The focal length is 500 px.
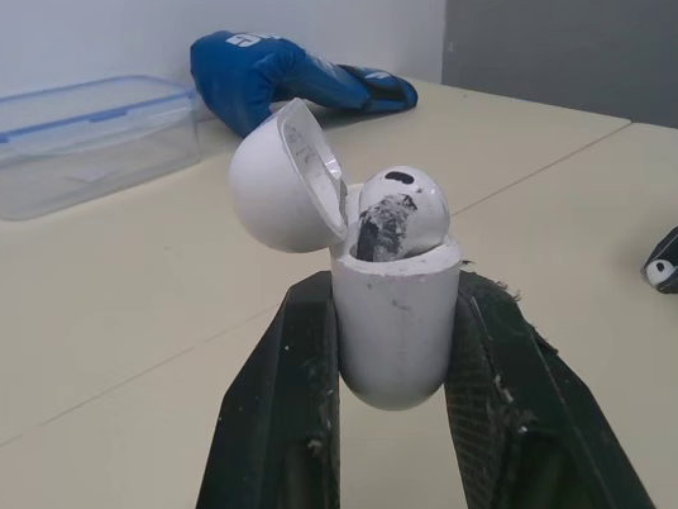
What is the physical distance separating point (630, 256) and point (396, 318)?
31.4 cm

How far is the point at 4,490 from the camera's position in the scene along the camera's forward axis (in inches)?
7.86

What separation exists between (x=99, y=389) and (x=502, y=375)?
0.770 ft

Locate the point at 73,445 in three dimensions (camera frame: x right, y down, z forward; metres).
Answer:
(-0.115, 0.082, 0.217)

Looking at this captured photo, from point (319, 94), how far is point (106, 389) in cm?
42.8

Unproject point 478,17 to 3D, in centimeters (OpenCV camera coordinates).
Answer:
(23.8, -40.5, 83.0)

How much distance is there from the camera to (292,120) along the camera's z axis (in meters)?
0.074

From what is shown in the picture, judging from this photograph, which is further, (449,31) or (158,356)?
(449,31)

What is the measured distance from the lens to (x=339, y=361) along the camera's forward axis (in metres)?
0.082

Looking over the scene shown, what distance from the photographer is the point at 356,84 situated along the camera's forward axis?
60.7 centimetres

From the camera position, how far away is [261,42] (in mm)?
508

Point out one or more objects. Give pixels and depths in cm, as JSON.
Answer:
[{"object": "white earbud case", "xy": [396, 328], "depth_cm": 7.3}]

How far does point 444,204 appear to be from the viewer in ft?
0.250

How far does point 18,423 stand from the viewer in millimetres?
228

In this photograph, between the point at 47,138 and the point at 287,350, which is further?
the point at 47,138

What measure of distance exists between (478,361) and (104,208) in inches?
17.03

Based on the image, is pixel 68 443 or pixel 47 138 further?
pixel 47 138

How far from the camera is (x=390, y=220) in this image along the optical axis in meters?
0.073
